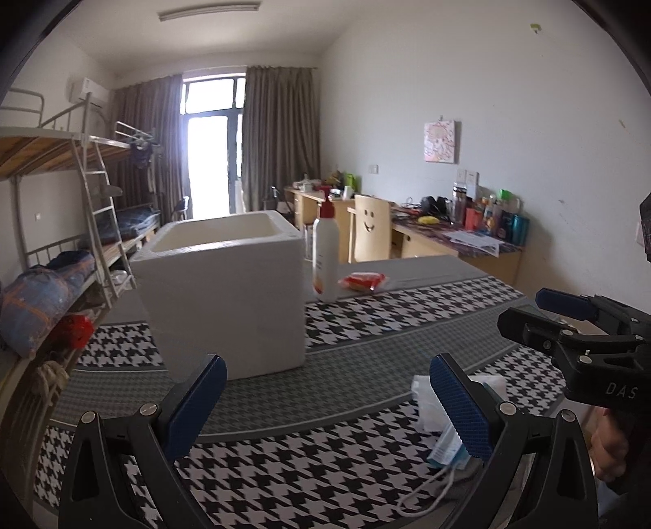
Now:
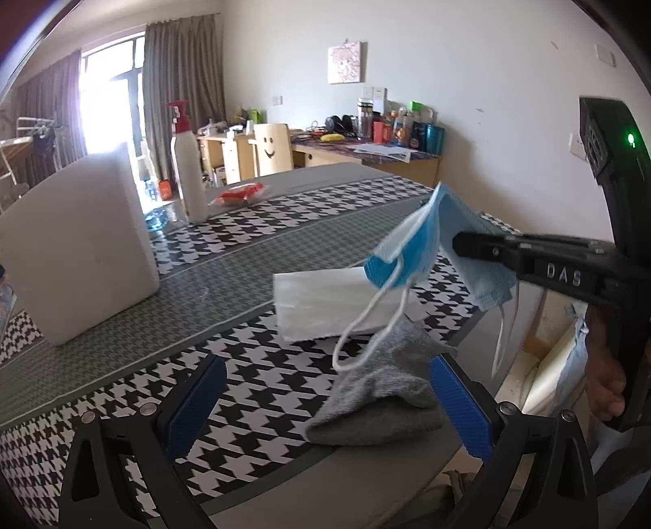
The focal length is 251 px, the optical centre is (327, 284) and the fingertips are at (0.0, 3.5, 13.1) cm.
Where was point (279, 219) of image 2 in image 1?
[402, 316]
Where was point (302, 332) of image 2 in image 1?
[437, 423]
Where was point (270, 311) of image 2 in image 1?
[407, 401]
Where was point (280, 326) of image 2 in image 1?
[423, 417]
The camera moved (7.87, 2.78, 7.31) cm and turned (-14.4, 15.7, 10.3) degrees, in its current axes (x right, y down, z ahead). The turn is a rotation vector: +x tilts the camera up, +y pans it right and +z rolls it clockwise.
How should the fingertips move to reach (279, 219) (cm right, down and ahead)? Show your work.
In image 1: (402, 316)
Lens distortion: too large to triangulate
Depth: about 34.7 cm
Right of the camera: about -6.9 cm
Down from the camera: about -9.2 cm
Offset = (right, down, depth) - fingertips = (-6.9, -9.2, 34.7) - (0.0, 3.5, 13.1) = (-6.9, -12.7, 21.6) cm
Between the fingers? no
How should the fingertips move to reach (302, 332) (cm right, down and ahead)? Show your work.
In image 1: (437, 423)
Lens distortion: too large to triangulate
Depth: about 16.9 cm
Right of the camera = (x - centre x) * depth / focal length = (302 - 327) * 16.9 / 251 = -1.7 cm
Down from the camera = (y - centre y) * depth / focal length = (332 - 284) * 16.9 / 251 = 3.2 cm
Offset = (right, down, depth) - fingertips = (-1.7, 3.2, 16.9) - (0.0, 3.5, 13.1) = (-1.7, -0.3, 3.8) cm
Between the fingers? no
